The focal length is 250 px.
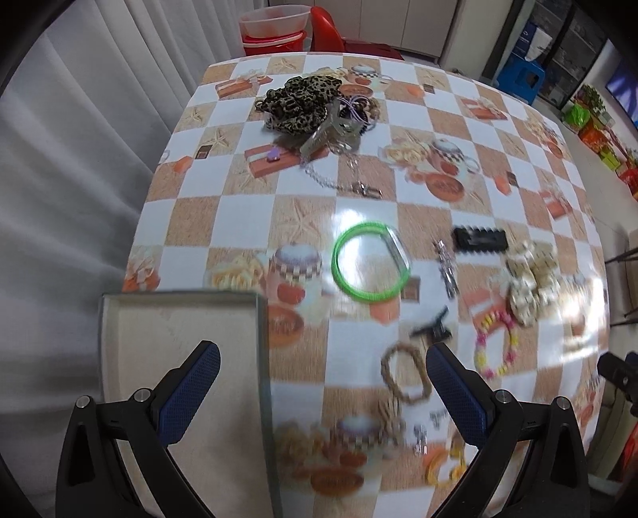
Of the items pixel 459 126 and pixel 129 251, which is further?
pixel 129 251

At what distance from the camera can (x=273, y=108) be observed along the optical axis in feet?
0.804

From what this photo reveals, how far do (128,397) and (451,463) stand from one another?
0.381 m

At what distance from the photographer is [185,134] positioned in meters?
0.293

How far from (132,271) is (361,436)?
1.056ft

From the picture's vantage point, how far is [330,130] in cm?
25.3

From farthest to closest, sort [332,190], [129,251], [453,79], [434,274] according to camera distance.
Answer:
[129,251], [453,79], [332,190], [434,274]

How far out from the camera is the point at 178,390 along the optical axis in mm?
71

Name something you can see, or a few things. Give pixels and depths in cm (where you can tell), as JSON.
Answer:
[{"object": "tray", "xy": [182, 319], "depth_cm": 22.4}, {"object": "woven bracelet", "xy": [404, 372]}, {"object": "leopard scrunchie", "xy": [301, 103], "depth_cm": 24.0}]

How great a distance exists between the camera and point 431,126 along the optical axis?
0.928 ft

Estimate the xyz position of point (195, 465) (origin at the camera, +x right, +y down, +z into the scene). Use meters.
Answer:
(-0.137, 0.213, 0.180)

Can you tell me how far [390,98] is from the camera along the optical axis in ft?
0.977

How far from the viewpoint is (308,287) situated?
9.18 inches

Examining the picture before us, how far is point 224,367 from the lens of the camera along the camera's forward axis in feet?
0.693

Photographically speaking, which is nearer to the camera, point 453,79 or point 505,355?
point 505,355

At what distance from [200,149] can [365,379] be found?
349 mm

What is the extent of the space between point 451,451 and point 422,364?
11.3cm

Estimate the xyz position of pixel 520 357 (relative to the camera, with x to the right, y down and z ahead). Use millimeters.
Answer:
(233, 100, 204)
